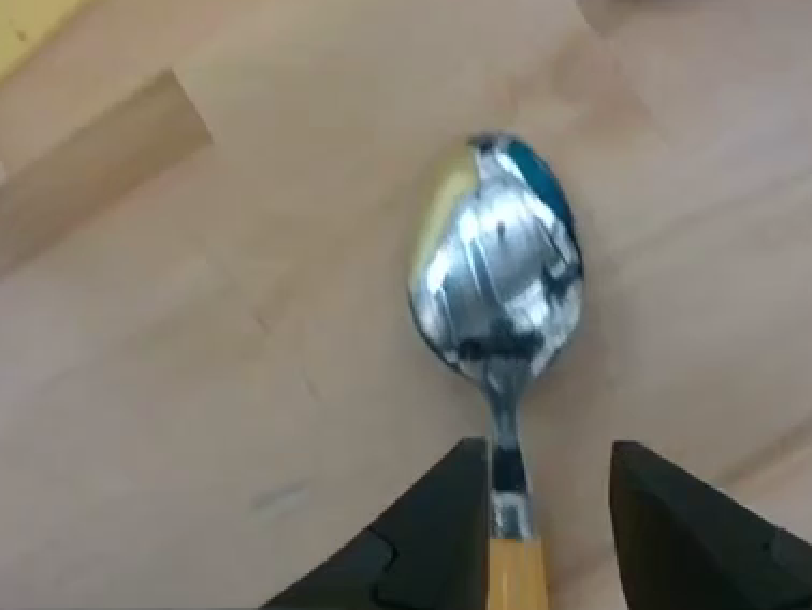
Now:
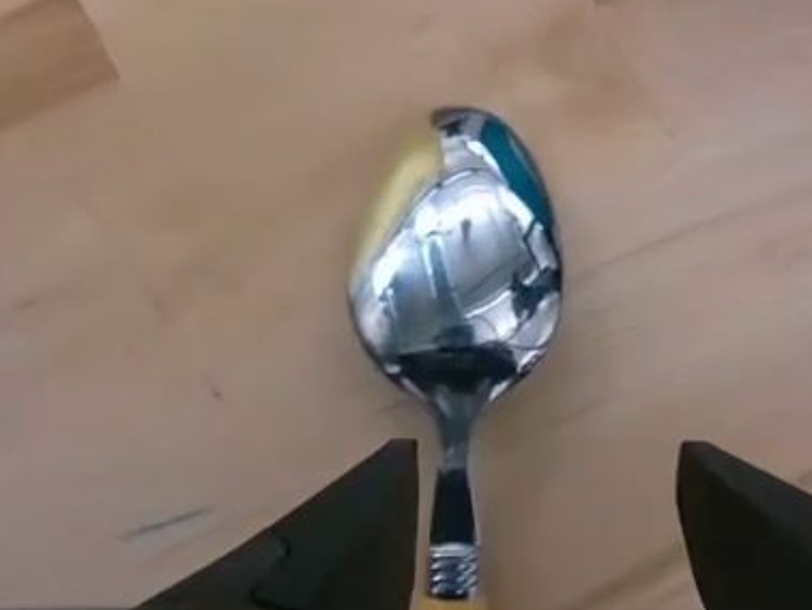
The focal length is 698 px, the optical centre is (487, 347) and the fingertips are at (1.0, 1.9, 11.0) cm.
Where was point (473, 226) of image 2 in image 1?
[507, 229]
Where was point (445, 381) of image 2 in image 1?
[495, 364]
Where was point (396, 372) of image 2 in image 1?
[454, 360]
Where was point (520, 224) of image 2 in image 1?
[546, 225]
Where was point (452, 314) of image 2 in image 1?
[494, 307]
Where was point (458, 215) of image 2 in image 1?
[494, 221]
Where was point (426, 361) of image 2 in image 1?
[477, 349]
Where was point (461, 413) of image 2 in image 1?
[510, 390]
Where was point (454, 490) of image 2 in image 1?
[508, 456]
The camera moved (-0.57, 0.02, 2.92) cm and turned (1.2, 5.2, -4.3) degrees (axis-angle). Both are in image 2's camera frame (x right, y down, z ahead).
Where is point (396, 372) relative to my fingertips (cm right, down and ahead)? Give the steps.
Same point in image 1: (454, 360)
Lens distortion: small
Without the rotation = (454, 360) rotated by (-1.2, -5.2, 4.3) degrees = (389, 370)
Shift in x = 389 - 396 = -7 px, too small to triangulate
Depth ~ 12.9 cm
Right of the camera = (x - centre x) * depth / focal length = (396 - 487) * 12.9 / 698 = -1.7 cm
Down from the camera = (y - centre y) * depth / focal length = (372 - 347) * 12.9 / 698 = 0.5 cm
Offset = (right, down, depth) - fingertips = (-1.7, 0.5, 12.9) - (1.0, 1.9, 11.0) = (-2.7, -1.4, 1.9) cm
Would the fingertips close on that exact spot? no
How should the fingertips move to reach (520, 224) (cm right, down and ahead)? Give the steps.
Same point in image 1: (546, 225)
Lens distortion: small
Without the rotation = (546, 225) rotated by (-1.2, -5.2, 4.3) degrees = (491, 243)
Shift in x = 491 - 520 = -29 px
Pixels from centre = 491 - 487 = 4 px
Depth = (focal length * move right - pixels from centre * move ahead) / shift = (698 * (-0.57) - 4 * 2.92) / (-29) = (-397.86 - 11.68) / (-29) = -409.54 / (-29) = 14.1 cm
Right of the camera = (x - centre x) * depth / focal length = (520 - 487) * 14.1 / 698 = 0.7 cm
Down from the camera = (y - centre y) * depth / focal length = (224 - 347) * 14.1 / 698 = -2.5 cm
Offset = (right, down, depth) - fingertips = (0.7, -2.5, 14.1) - (1.0, 1.9, 11.0) = (-0.3, -4.4, 3.1) cm
Would the fingertips close on that exact spot? no
